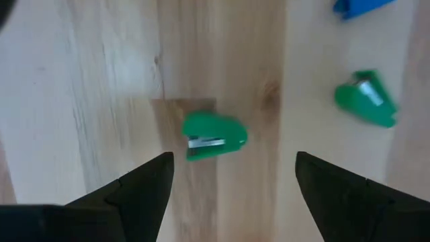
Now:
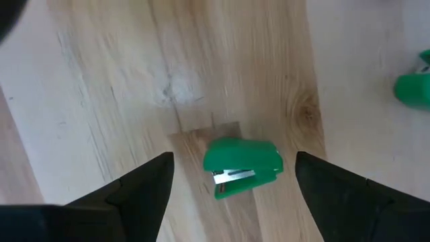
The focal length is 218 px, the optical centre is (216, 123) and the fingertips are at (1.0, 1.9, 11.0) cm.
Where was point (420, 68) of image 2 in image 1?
[352, 82]
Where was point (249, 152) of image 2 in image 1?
[222, 124]
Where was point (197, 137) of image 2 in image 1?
[176, 106]
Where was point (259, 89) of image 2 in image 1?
[238, 74]
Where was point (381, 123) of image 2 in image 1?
[322, 119]
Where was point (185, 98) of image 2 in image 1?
[172, 69]
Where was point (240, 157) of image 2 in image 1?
[214, 127]
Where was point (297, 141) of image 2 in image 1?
[259, 122]
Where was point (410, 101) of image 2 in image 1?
[344, 105]
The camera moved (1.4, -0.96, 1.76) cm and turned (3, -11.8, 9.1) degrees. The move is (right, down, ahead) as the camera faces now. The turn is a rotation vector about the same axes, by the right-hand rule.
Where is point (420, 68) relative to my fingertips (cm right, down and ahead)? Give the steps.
In image 1: (352, 82)
Lens distortion: small
Corrected for the turn = (352, 82) rotated by (-3, 11.8, -9.1) degrees = (413, 60)
Shift in y = 60 − 68 = -8 px, too small to triangulate
Depth ≈ 10.7 cm
Right of the camera ≈ 10.2 cm
Down from the camera ≈ -2.7 cm
From the fingertips = (right, down, depth) − fingertips = (10.2, -2.7, 10.7) − (1.0, 1.9, 11.0) = (9.2, -4.6, -0.3) cm
Between the fingers? no
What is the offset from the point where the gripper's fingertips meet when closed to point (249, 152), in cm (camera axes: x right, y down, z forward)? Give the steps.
In image 1: (222, 124)
Lens distortion: small
Corrected for the turn = (222, 124) rotated by (-3, 11.8, -9.1) degrees = (269, 131)
Shift in y = 131 − 152 = -21 px
Pixels from centre = 131 − 123 = 8 px
Depth = (focal length × move down − pixels from centre × move ahead) / shift = (218 × (-0.96) − 8 × 1.76) / (-21) = (-209.28 − 14.08) / (-21) = -223.36 / (-21) = 10.6 cm
Right of the camera = (x − centre x) × depth / focal length = (249 − 216) × 10.6 / 218 = 1.6 cm
Down from the camera = (y − centre y) × depth / focal length = (152 − 123) × 10.6 / 218 = 1.4 cm
From the fingertips = (right, down, depth) − fingertips = (1.6, 1.4, 10.6) − (1.0, 1.9, 11.0) = (0.6, -0.5, -0.4) cm
Between the fingers? yes
